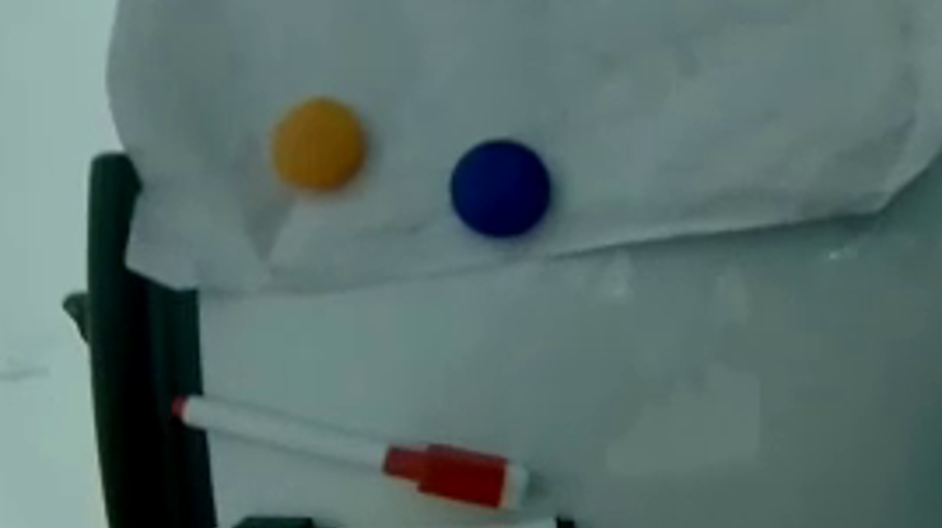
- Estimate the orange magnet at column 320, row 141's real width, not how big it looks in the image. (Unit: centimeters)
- Around 3.1 cm
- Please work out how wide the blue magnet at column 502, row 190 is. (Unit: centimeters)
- Around 3.0 cm
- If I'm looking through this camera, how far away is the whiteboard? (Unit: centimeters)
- Around 15.0 cm
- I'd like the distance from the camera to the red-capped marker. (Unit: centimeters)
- Around 16.1 cm
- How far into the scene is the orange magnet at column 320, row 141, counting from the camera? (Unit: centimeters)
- Around 15.8 cm
